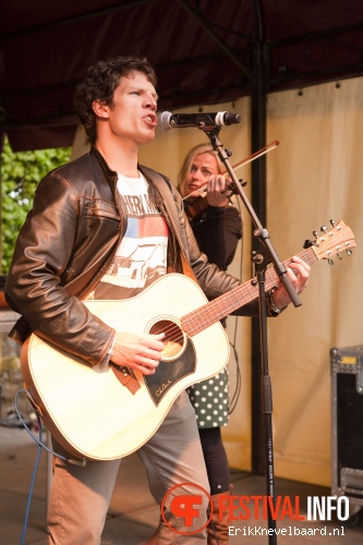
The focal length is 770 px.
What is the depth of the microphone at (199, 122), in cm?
258.6
